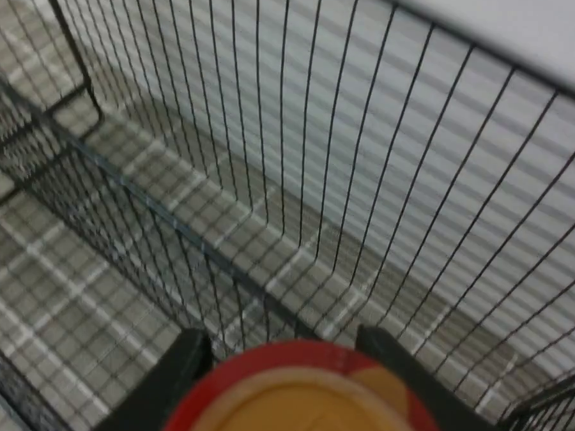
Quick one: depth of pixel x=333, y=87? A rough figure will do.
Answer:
about 30 cm
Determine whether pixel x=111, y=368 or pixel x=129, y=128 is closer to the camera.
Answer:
pixel x=111, y=368
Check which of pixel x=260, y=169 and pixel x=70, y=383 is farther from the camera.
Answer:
pixel x=260, y=169
